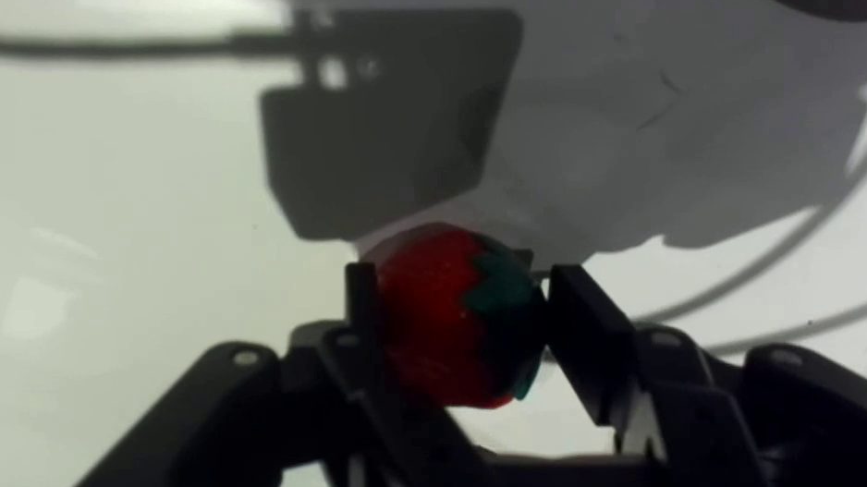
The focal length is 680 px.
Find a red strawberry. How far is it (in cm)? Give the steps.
Location: (429, 321)
Edges: (458, 228), (468, 407)
Size in pixels = √((468 − 458)² + (407 − 228)²) = 179 px
Real size ≈ 4.2 cm
Distance = focal length × real size ÷ size in pixels = 680 × 4.2 ÷ 179 = 16.0 cm
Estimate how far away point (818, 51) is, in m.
0.155
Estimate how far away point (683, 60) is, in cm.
15.7
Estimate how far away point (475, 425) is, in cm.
22.6
